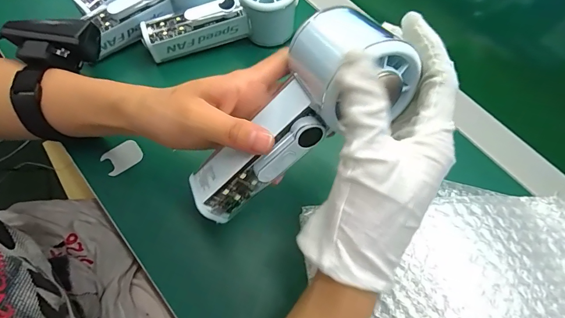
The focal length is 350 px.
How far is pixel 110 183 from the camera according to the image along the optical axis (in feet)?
0.983

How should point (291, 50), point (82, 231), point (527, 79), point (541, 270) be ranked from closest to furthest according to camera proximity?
point (291, 50) < point (541, 270) < point (82, 231) < point (527, 79)

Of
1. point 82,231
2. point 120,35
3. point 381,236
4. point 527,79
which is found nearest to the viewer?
point 381,236

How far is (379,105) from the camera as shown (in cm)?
16.8

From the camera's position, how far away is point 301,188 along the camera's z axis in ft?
1.035

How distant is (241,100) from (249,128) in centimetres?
2.2

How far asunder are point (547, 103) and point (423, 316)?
95.5 cm

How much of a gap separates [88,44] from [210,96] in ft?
0.459

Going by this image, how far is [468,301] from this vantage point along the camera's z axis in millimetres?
258

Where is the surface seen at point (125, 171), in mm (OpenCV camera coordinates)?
(-142, 11, 306)

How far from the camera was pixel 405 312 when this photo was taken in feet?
0.854

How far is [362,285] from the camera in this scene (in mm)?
176

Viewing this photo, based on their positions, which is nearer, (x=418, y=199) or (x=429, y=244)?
(x=418, y=199)

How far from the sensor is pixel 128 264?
1.422 feet

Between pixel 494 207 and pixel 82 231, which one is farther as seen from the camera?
pixel 82 231

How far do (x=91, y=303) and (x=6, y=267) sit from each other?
17.8cm

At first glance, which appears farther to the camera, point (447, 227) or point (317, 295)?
point (447, 227)

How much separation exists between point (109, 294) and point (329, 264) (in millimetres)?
333

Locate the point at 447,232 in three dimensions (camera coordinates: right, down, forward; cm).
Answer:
(12.5, 5.5, 28.1)

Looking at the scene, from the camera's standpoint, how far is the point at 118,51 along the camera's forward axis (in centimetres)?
35.1

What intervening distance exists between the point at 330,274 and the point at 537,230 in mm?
203

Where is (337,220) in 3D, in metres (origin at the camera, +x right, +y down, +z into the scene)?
(0.027, 0.030, 0.178)

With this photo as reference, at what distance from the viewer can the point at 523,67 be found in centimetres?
96.4
